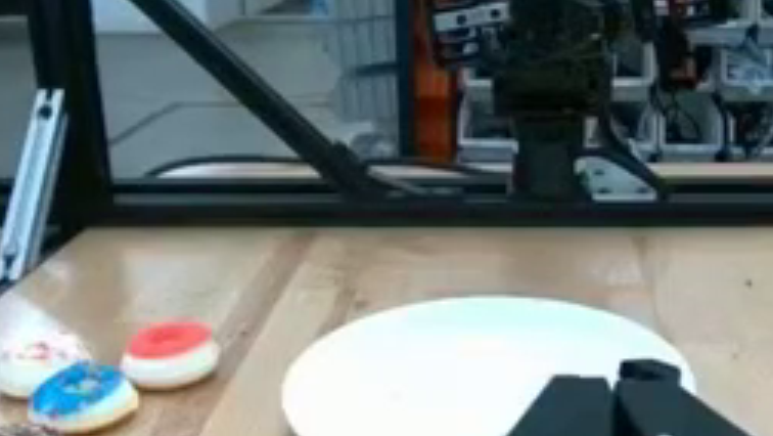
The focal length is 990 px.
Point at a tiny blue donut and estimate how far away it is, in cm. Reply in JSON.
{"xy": [87, 397], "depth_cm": 45.7}
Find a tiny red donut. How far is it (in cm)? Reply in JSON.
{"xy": [176, 336], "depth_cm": 52.1}
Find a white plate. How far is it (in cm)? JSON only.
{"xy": [415, 388], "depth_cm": 48.7}
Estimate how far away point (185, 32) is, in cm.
69.0
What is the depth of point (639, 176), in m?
0.76
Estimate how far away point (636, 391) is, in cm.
9.3
